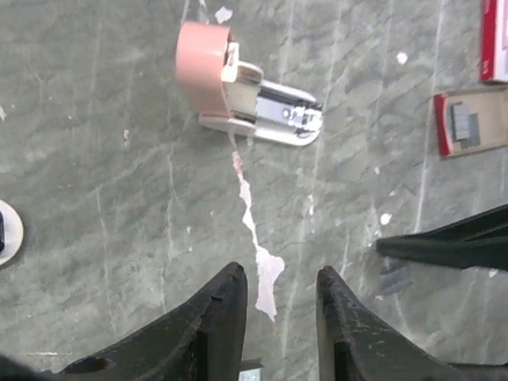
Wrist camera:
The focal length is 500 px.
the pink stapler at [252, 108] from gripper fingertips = 10.0cm.
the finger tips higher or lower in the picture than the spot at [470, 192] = Lower.
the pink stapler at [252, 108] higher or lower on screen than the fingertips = Higher.
